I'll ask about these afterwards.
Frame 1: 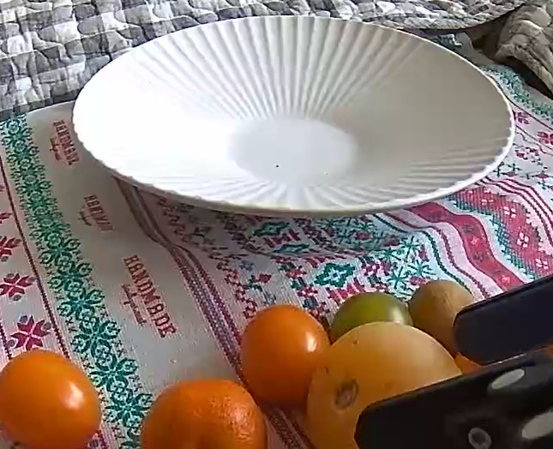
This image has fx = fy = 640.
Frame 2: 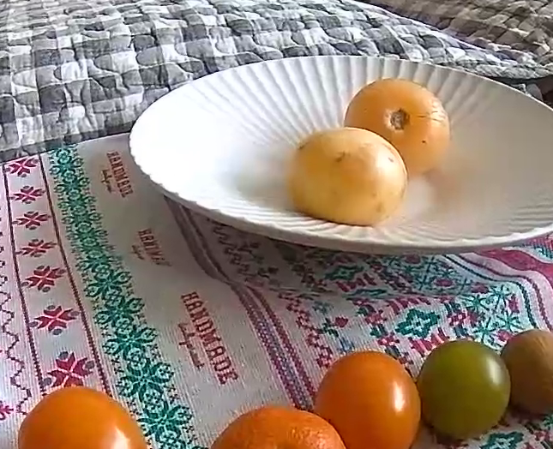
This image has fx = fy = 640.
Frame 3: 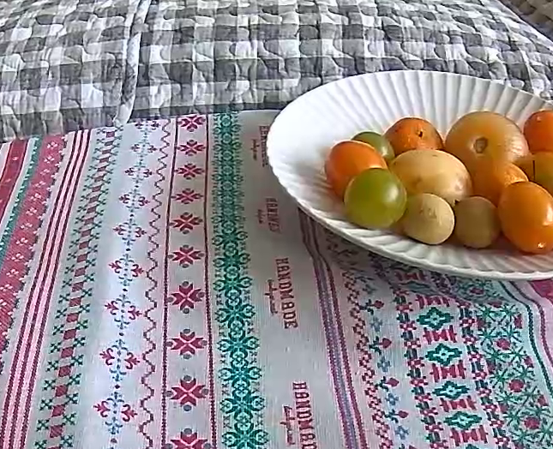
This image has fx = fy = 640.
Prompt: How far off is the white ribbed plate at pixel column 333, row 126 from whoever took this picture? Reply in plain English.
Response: It's roughly 397 mm from the lens.

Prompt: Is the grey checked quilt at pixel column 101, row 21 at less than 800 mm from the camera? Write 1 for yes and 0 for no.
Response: 1

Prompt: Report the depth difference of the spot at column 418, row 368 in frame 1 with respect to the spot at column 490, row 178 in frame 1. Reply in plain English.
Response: Just about -150 mm.

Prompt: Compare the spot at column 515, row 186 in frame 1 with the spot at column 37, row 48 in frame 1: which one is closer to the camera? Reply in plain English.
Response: The spot at column 515, row 186 in frame 1, it seems.

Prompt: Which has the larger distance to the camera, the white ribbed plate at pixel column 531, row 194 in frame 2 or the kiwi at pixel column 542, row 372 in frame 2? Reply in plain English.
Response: I'd go with the white ribbed plate.

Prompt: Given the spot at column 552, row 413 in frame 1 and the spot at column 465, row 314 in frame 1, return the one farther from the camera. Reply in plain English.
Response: I'd go with the spot at column 465, row 314 in frame 1.

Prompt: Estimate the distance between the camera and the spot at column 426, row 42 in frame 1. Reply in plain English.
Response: Depth: 367 mm.

